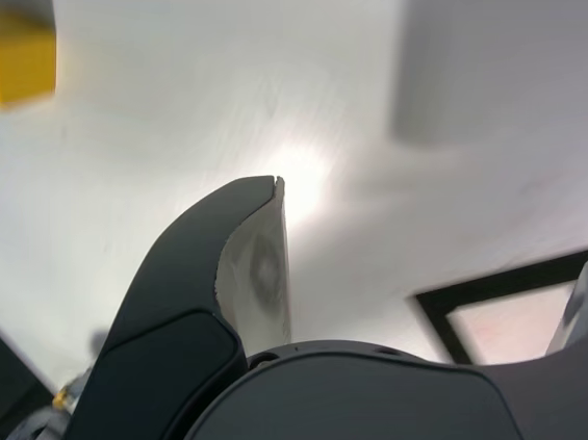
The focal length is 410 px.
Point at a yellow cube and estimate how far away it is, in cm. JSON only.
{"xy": [2, 51], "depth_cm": 21.6}
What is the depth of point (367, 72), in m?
0.188
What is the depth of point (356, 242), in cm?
23.5
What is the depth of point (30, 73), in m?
0.237
